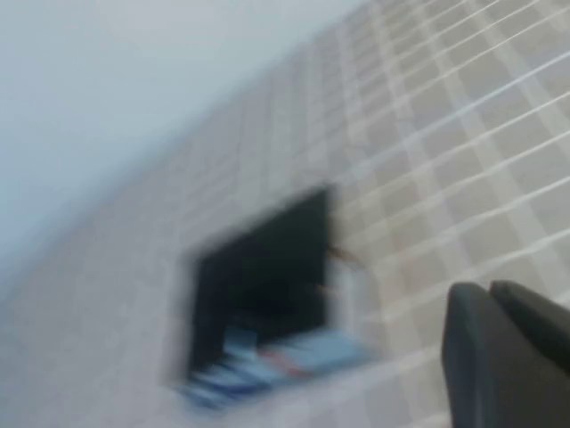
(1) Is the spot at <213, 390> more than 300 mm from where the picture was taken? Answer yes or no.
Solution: Yes
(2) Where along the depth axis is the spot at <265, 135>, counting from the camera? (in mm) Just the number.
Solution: 707
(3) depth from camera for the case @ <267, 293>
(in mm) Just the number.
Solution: 409
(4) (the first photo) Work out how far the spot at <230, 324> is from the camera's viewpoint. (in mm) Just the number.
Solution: 421
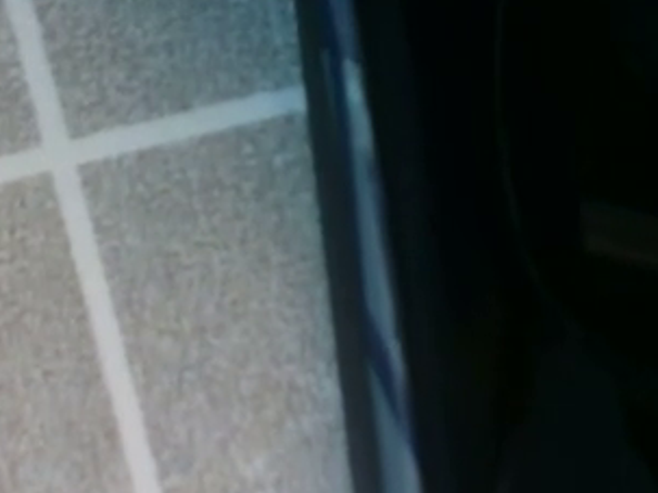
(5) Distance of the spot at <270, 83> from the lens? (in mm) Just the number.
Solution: 140
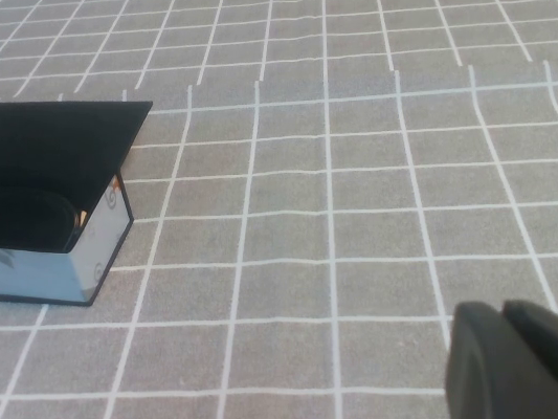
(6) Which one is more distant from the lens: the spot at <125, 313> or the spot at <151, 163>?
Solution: spot at <151, 163>
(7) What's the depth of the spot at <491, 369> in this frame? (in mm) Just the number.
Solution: 86
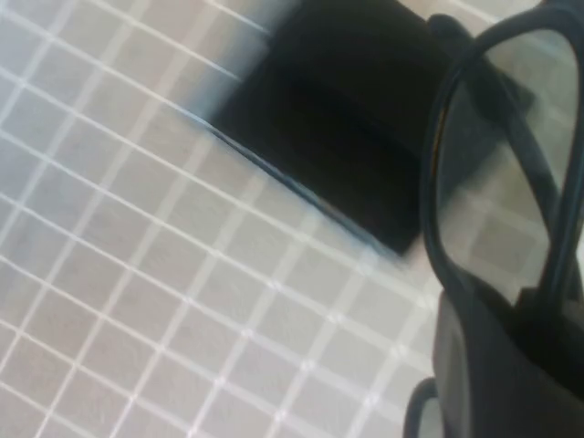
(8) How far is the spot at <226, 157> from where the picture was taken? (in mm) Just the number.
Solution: 399
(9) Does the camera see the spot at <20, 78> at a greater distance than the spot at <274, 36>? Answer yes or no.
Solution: Yes
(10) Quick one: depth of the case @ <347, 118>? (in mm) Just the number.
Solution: 353
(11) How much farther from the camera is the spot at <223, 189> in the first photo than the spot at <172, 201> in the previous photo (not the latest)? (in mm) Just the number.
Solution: 310
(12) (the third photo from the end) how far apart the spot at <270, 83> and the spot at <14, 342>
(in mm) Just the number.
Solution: 40
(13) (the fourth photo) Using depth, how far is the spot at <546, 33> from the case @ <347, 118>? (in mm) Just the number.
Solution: 151
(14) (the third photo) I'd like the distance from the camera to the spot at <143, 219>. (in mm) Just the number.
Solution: 371
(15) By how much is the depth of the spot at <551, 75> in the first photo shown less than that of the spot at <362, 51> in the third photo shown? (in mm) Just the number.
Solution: 108
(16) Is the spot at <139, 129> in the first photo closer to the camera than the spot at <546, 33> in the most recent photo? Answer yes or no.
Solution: No
